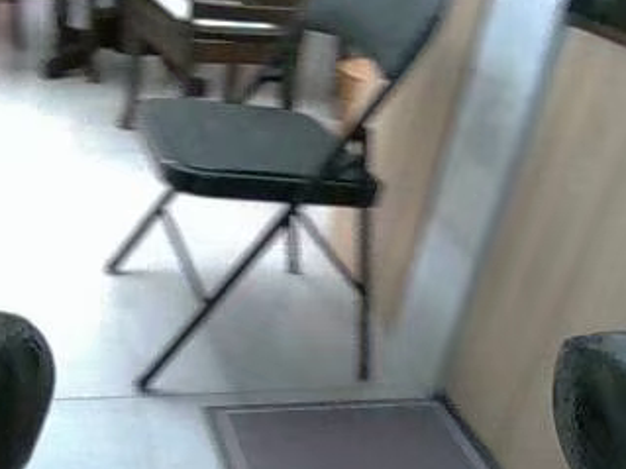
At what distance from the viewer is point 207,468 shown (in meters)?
1.177

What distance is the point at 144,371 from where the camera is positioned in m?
1.337

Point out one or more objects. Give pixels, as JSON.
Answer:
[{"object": "folding chair", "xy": [265, 142]}]

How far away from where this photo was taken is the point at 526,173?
4.260 feet

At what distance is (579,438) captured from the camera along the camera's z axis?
3.92 inches

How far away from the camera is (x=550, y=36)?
1258 millimetres

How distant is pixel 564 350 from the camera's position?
0.349ft
